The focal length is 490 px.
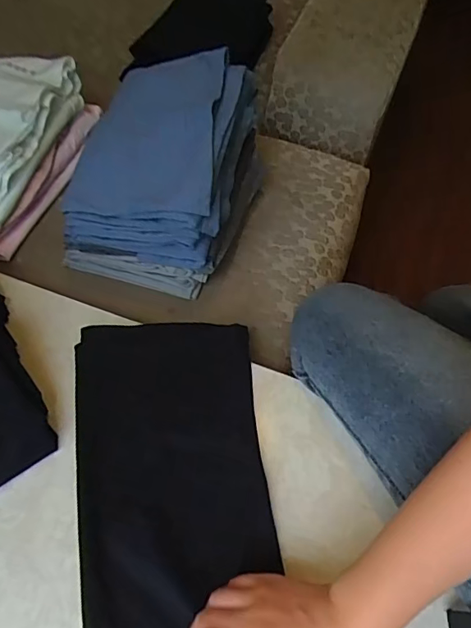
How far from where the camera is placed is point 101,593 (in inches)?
16.20

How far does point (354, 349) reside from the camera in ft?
1.471

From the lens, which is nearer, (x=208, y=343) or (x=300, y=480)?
(x=300, y=480)

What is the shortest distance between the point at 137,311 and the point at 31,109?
309mm

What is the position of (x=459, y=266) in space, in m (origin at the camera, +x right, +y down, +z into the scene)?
(0.810, -0.174, 1.768)

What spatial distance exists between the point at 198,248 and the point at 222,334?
10.1cm

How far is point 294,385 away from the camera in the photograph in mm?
515

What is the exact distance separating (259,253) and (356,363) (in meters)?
0.279

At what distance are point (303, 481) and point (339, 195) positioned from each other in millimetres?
463

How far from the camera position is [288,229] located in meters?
0.707

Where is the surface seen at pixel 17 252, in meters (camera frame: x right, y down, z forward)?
(-0.294, -0.082, 0.658)

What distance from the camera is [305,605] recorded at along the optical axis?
13.42 inches

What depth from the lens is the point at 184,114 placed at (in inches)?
22.47

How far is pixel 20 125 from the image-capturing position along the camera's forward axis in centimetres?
65.0

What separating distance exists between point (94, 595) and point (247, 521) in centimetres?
14.2

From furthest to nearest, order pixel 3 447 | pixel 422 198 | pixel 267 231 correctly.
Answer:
1. pixel 422 198
2. pixel 267 231
3. pixel 3 447

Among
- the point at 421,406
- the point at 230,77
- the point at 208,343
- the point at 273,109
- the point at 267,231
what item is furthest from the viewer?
the point at 273,109

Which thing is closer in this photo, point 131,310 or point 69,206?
point 69,206

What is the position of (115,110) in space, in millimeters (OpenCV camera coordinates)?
(-160, -271, 649)

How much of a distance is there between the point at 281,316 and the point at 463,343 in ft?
0.732

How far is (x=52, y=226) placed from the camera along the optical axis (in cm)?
70.0

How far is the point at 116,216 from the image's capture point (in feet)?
1.820

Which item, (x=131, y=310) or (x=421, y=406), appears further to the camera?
(x=131, y=310)
